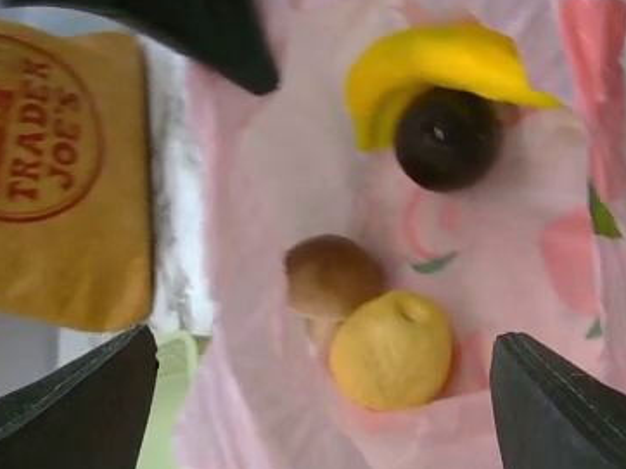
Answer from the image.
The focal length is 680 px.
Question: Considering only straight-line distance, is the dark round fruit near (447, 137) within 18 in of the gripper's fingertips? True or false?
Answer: True.

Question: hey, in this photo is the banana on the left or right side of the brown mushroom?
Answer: Right.

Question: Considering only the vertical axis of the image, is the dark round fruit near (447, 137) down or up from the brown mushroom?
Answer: Up.

